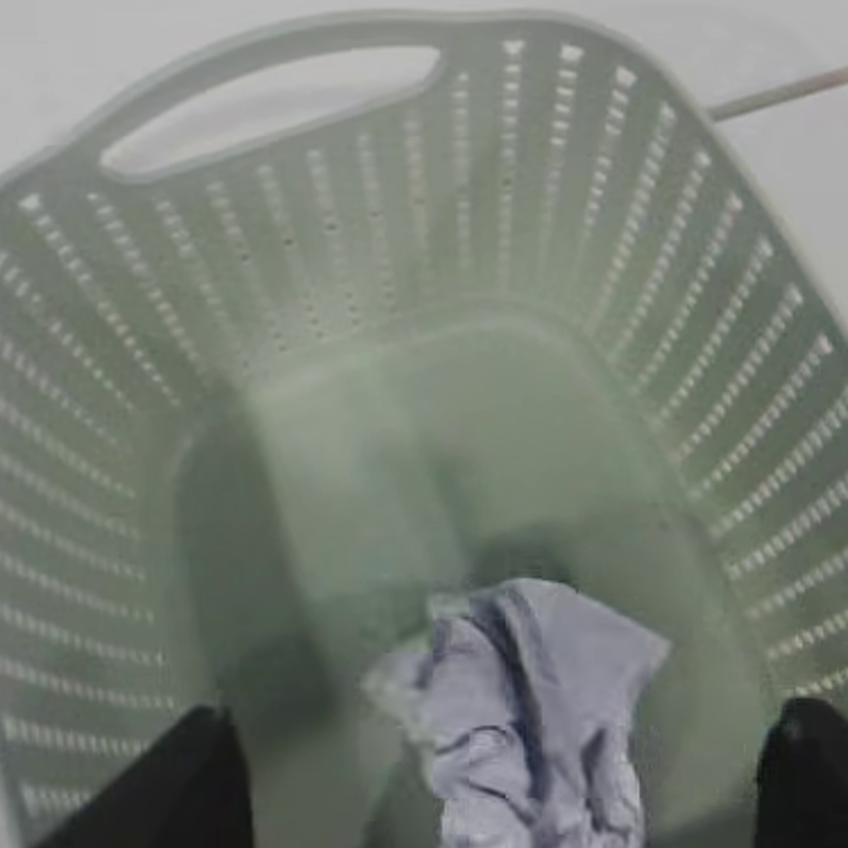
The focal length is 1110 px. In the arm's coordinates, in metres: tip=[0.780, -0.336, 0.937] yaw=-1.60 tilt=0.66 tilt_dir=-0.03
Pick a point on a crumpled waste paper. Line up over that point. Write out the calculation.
Crumpled waste paper: at (518, 794)
Where the gripper would land: (492, 745)
Error right in the image: about 0.004 m
Error up in the image: about -0.009 m
Image right, in the arm's axes = (cos(yaw), sin(yaw)) = (cos(-1.60), sin(-1.60)) = (-0.029, -1.000)
Image up, in the arm's axes = (-sin(yaw), cos(yaw)) = (1.000, -0.029)
Move = error right * image right + error up * image up = 0.004 * (-0.029, -1.000) + (-0.009) * (1.000, -0.029) = (-0.009, -0.004) m
New position = tip + move = (0.780, -0.336) + (-0.009, -0.004) = (0.771, -0.340) m
Distance to move = sqrt((-0.009)^2 + (-0.004)^2) = 0.010 m
Lined up before the move (within 0.02 m)? 0.010 < 0.02, so yes
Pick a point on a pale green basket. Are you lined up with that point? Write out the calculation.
Pale green basket: at (10, 341)
Where the gripper would land: (492, 745)
Error right in the image: about -0.093 m
Error up in the image: about 0.077 m
Image right, in the arm's axes = (cos(yaw), sin(yaw)) = (cos(-1.60), sin(-1.60)) = (-0.029, -1.000)
Image up, in the arm's axes = (-sin(yaw), cos(yaw)) = (1.000, -0.029)
Move = error right * image right + error up * image up = -0.093 * (-0.029, -1.000) + 0.077 * (1.000, -0.029) = (0.080, 0.091) m
New position = tip + move = (0.780, -0.336) + (0.080, 0.091) = (0.860, -0.245) m
Distance to move = sqrt(0.080^2 + 0.091^2) = 0.121 m
Lined up (within 0.02 m)? 0.121 >= 0.02, so no
